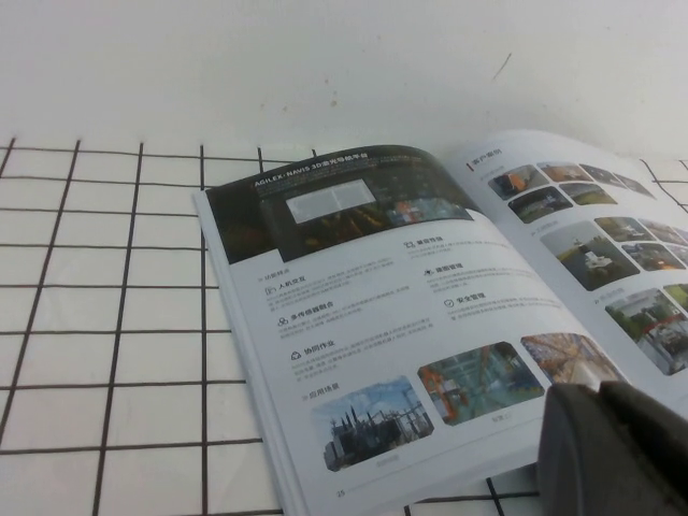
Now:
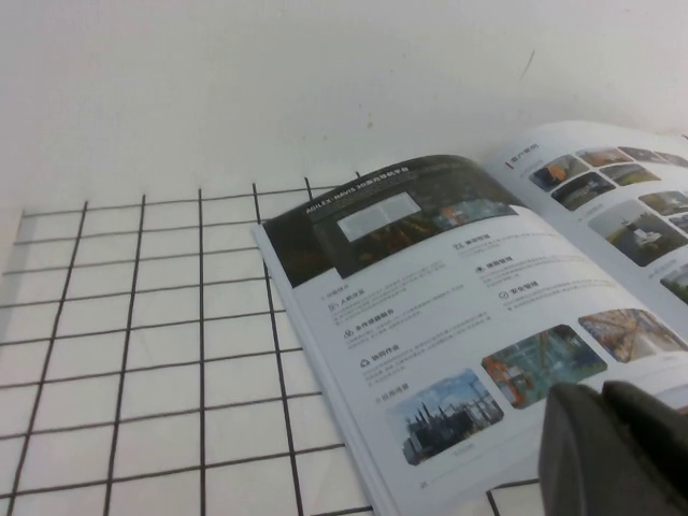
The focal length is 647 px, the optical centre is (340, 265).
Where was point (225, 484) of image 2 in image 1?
[125, 469]
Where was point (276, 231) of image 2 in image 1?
[220, 201]
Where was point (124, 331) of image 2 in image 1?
[35, 288]
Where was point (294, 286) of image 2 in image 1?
[231, 263]
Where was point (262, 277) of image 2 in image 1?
[198, 249]
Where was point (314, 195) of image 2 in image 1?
[265, 168]
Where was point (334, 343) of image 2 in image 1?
[266, 330]
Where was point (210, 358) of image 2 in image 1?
[128, 330]
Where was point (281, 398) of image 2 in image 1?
[200, 382]
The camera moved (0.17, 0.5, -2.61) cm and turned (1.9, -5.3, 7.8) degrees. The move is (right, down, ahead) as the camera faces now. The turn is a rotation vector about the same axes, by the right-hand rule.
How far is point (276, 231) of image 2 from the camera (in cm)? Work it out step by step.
Same point in image 1: (220, 201)
Lens distortion: small
Without the rotation = (220, 201) rotated by (-1.9, 5.3, -7.8) degrees = (275, 236)
Parallax in y = 236 − 231 = 5 px, too small to triangulate
Estimated depth ≈ 52.2 cm
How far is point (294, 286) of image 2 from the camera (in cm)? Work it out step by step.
Same point in image 1: (231, 263)
Lens distortion: small
Without the rotation = (231, 263) rotated by (-1.9, 5.3, -7.8) degrees = (294, 295)
Parallax in y = 295 − 286 = 9 px, too small to triangulate
Estimated depth ≈ 46.7 cm
